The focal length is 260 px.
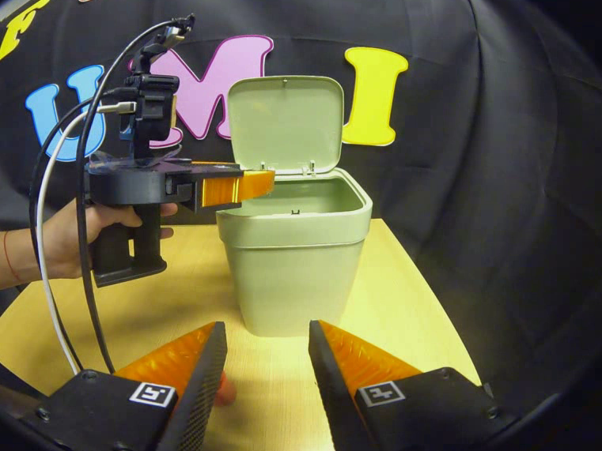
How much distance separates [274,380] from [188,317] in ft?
0.737

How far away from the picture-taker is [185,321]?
43.0 centimetres

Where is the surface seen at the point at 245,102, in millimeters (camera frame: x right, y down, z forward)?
(-82, -223, 354)

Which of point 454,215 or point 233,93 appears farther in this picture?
point 454,215

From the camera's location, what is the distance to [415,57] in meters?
0.442

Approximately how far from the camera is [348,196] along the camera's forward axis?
398 millimetres

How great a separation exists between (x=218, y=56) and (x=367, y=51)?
0.337 m

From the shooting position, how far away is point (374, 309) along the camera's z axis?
0.482m

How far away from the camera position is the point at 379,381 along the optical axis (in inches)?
3.27

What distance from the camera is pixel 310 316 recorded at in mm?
385

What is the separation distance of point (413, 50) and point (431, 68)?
69 mm

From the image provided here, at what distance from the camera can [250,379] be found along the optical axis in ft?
1.079

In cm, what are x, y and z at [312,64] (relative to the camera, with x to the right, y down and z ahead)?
(4.2, -40.4, 45.8)

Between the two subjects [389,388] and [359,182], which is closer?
[389,388]

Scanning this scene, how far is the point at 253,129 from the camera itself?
38.9 cm

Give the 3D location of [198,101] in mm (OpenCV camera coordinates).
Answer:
(-224, -323, 482)

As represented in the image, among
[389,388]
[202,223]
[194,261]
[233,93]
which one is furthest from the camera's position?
[202,223]

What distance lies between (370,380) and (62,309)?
26.97 inches

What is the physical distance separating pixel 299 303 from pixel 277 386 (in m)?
0.162

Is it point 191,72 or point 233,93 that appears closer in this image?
point 233,93

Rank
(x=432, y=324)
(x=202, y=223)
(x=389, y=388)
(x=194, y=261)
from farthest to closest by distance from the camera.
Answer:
(x=202, y=223) → (x=194, y=261) → (x=432, y=324) → (x=389, y=388)

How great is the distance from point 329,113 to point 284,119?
0.247 ft

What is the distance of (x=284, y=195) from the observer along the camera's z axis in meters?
0.484
